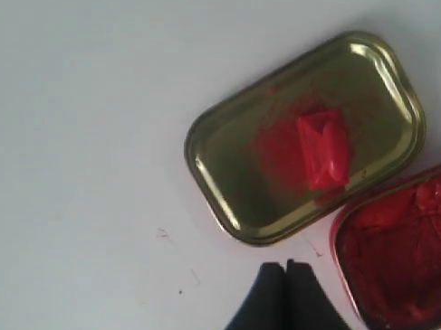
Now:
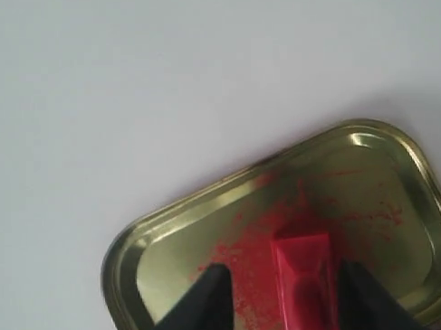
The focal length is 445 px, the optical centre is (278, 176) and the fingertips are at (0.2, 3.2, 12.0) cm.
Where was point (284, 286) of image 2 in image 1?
[310, 146]
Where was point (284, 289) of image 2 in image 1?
[311, 148]
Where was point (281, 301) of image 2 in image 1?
[308, 158]
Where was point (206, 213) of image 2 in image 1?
[251, 105]
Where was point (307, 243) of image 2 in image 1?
[324, 117]
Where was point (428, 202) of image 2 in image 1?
[398, 90]
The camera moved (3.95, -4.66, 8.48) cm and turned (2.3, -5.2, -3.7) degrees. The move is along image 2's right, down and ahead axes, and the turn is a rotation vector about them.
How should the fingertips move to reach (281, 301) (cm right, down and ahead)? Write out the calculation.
Match in image 1: (308, 158)
Lens distortion: small
Without the rotation = (308, 158) rotated by (-2.3, 5.2, 3.7) degrees = (349, 179)
Disparity in y = 179 - 301 = -122 px
Pixels from centre = 179 - 176 = 3 px
Depth = (focal length · move down - pixels from centre · move ahead) / disparity = (445 · (-4.66) - 3 · 8.48) / (-122) = (-2073.7 - 25.44) / (-122) = -2099.14 / (-122) = 17.2 cm
Right of the camera = (x - centre x) · depth / focal length = (281 - 278) · 17.2 / 445 = 0.1 cm
Down from the camera = (y - centre y) · depth / focal length = (301 - 176) · 17.2 / 445 = 4.8 cm
From the fingertips = (right, down, depth) - fingertips = (0.1, 4.8, 17.2) - (0.2, 3.2, 12.0) = (-0.1, 1.6, 5.2) cm
Would the fingertips close on that exact spot? no
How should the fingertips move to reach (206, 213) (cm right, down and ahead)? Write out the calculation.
Match in image 1: (251, 105)
Lens distortion: small
Without the rotation = (251, 105) rotated by (-2.3, 5.2, 3.7) degrees = (295, 123)
Disparity in y = 123 - 213 = -90 px
Pixels from centre = 123 - 176 = -53 px
Depth = (focal length · move down - pixels from centre · move ahead) / disparity = (445 · (-4.66) - (-53) · 8.48) / (-90) = (-2073.7 - (-449.44)) / (-90) = -1624.26 / (-90) = 18.0 cm
Right of the camera = (x - centre x) · depth / focal length = (206 - 278) · 18.0 / 445 = -2.9 cm
Down from the camera = (y - centre y) · depth / focal length = (213 - 176) · 18.0 / 445 = 1.5 cm
From the fingertips = (right, down, depth) - fingertips = (-2.9, 1.5, 18.0) - (0.2, 3.2, 12.0) = (-3.1, -1.7, 6.0) cm
Would the fingertips close on that exact spot? no
